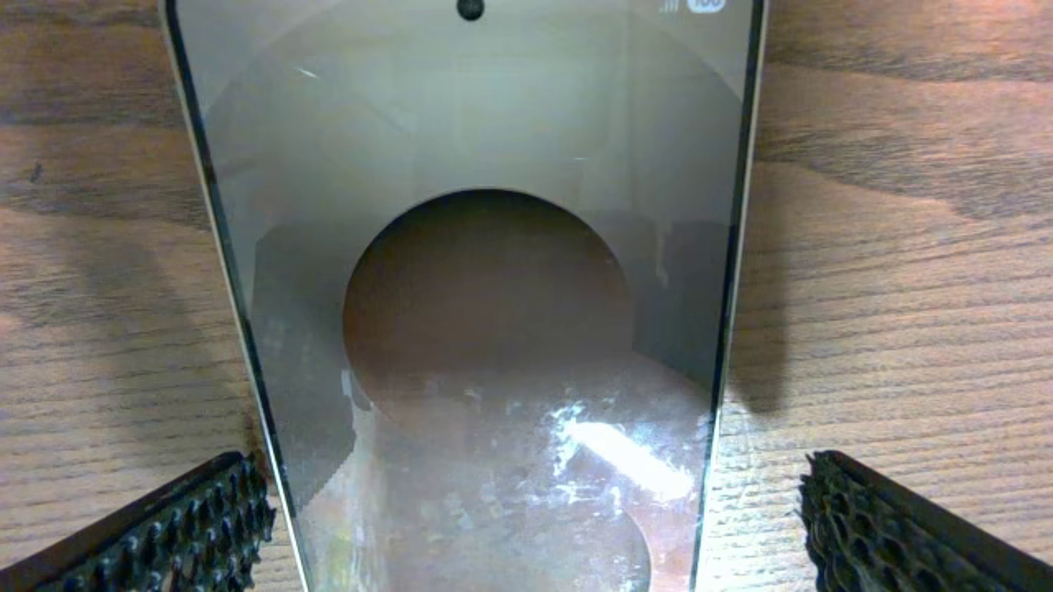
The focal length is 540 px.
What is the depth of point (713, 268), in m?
0.08
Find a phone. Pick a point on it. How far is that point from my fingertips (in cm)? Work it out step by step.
Where the fingertips would meet: at (525, 486), depth ≈ 9.5 cm
Phone: at (473, 155), depth ≈ 7.3 cm
Ahead = object depth − fingertip depth = 7.3 − 9.5 = -2.2 cm
Right of the fingertips ≈ -0.7 cm
Down from the fingertips ≈ -5.3 cm
Distance = √(ahead² + right² + down²) = √((-2.2)² + (-0.7)² + (-5.3)²) = 5.8 cm
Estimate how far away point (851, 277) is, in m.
0.10
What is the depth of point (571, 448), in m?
0.09
